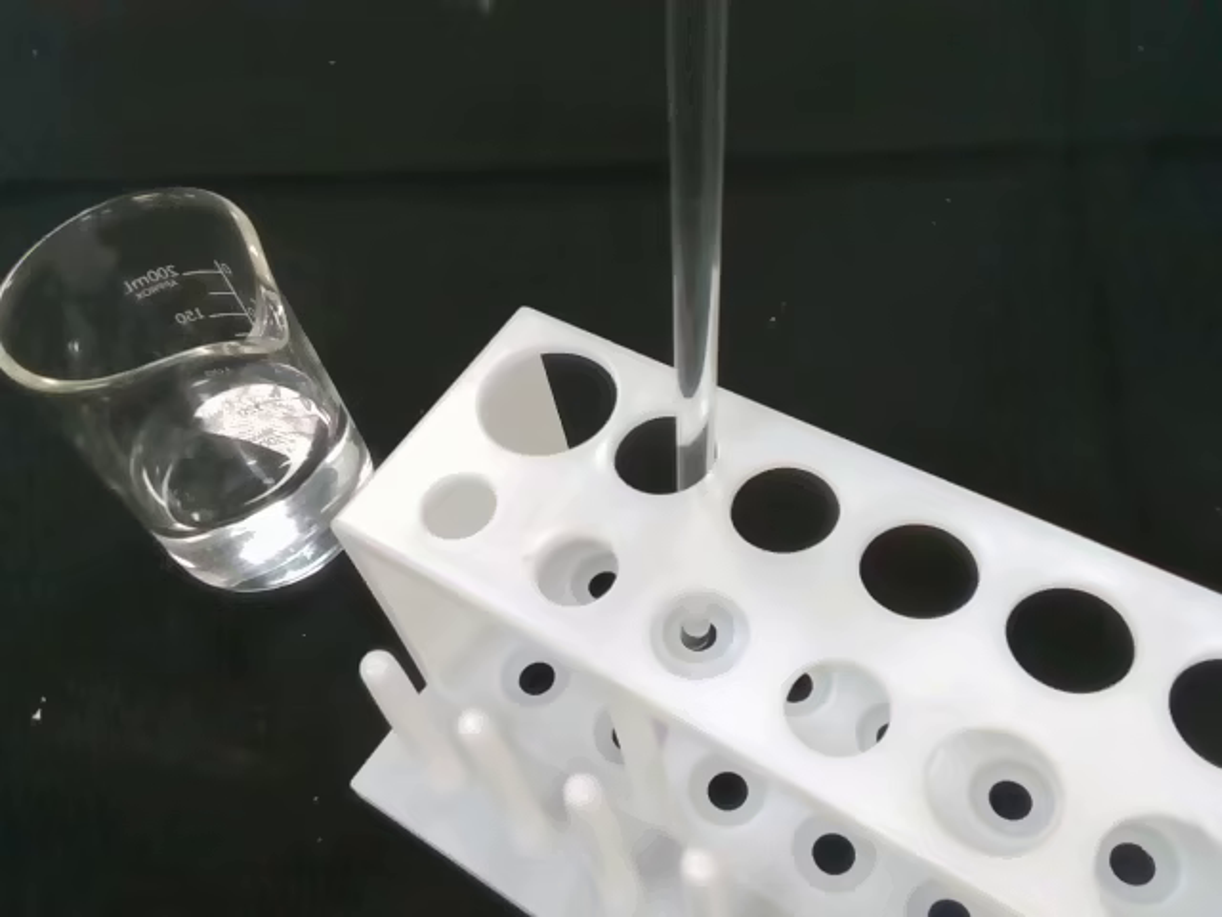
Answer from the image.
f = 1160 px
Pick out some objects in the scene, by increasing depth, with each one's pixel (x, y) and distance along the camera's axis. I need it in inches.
1. white plastic test tube rack: [821, 673], 11.6 in
2. glass beaker: [155, 327], 13.0 in

